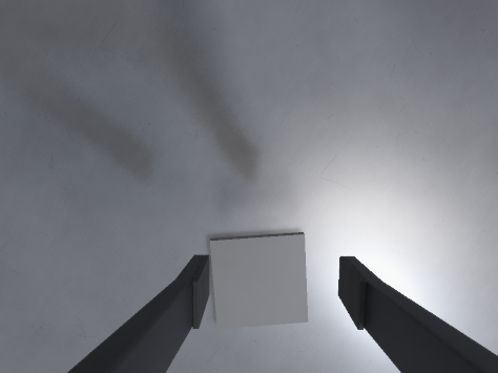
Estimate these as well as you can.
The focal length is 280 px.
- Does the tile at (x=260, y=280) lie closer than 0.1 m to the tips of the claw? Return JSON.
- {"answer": true}
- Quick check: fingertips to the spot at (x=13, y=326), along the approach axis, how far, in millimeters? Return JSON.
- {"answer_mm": 66}
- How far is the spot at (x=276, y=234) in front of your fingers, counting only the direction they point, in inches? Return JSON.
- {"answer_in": 2.7}
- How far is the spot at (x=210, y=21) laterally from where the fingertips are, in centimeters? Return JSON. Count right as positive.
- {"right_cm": -3.8}
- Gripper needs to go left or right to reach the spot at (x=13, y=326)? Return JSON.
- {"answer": "left"}
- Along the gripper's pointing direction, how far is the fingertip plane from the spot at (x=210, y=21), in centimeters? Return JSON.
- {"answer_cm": 6.8}
